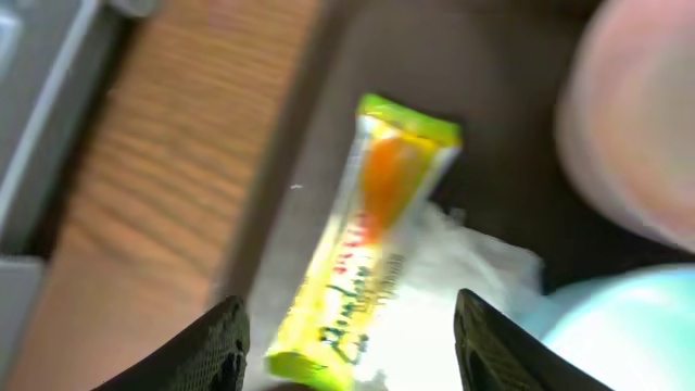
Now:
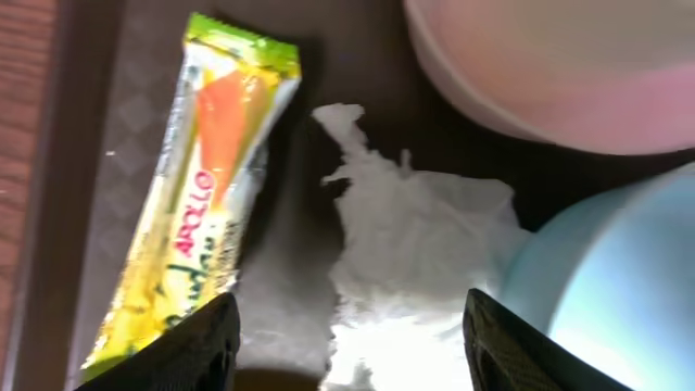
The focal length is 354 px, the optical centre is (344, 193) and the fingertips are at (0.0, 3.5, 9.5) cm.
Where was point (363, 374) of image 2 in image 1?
out of view
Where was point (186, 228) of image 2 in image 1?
[341, 256]
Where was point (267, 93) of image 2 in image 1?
[426, 156]
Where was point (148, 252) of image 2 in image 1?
[319, 272]
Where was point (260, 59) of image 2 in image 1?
[421, 130]
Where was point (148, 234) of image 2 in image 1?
[322, 258]
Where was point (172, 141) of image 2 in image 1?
[345, 188]
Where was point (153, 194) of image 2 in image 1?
[329, 228]
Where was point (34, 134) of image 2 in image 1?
[252, 166]
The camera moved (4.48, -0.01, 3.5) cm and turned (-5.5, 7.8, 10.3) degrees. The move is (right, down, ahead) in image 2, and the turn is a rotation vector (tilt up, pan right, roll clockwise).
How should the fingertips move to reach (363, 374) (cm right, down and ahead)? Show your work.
Match in image 1: out of view, so can't triangulate
Depth by eye ≈ 13.6 cm
Right of the camera = (x - centre x) * depth / focal length = (363 - 344) * 13.6 / 354 = 0.7 cm
Down from the camera = (y - centre y) * depth / focal length = (374 - 193) * 13.6 / 354 = 7.0 cm
Offset = (right, down, depth) - fingertips = (0.7, 7.0, 13.6) - (0.0, 3.5, 9.5) = (0.7, 3.5, 4.1) cm
Between the fingers? no
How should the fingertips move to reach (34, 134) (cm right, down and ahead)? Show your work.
Match in image 1: (252, 166)
Lens distortion: small
Without the rotation = (252, 166) rotated by (5.5, -7.8, -10.3) degrees = (191, 152)
Parallax in x = 191 - 34 = 157 px
Pixels from centre = 191 - 344 = -153 px
Depth = (focal length * move right - pixels from centre * move ahead) / parallax = (354 * 4.48 - (-153) * 3.5) / 157 = (1585.92 - (-535.5)) / 157 = 2121.42 / 157 = 13.5 cm
Right of the camera ≈ -12.0 cm
Down from the camera ≈ -2.3 cm
Offset = (right, down, depth) - fingertips = (-12.0, -2.3, 13.5) - (0.0, 3.5, 9.5) = (-12.0, -5.8, 4.0) cm
Between the fingers? no
